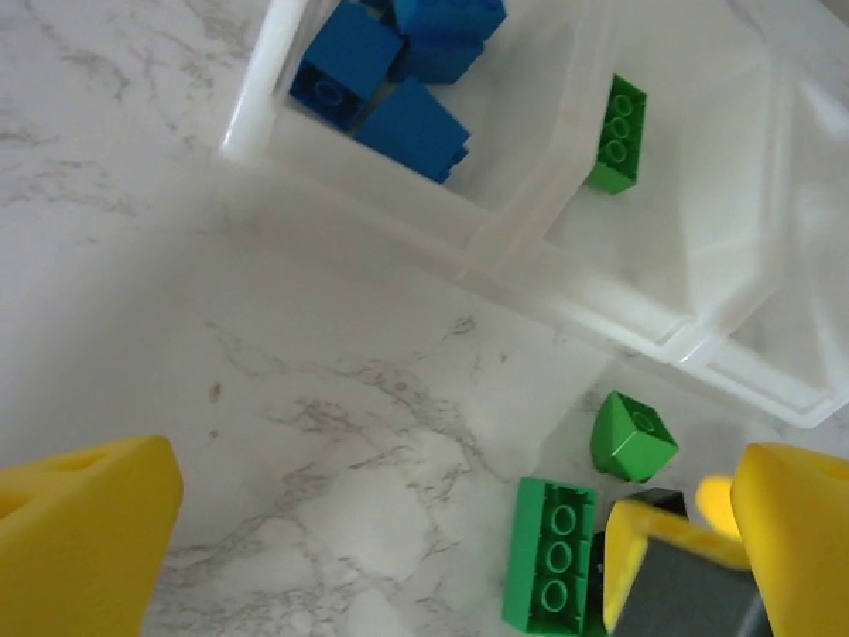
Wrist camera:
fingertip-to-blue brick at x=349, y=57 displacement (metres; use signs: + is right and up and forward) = -0.047, +0.045, +0.186
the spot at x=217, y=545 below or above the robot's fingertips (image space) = below
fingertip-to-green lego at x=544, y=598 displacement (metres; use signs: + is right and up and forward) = +0.040, -0.169, +0.081
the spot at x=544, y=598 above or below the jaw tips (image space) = below
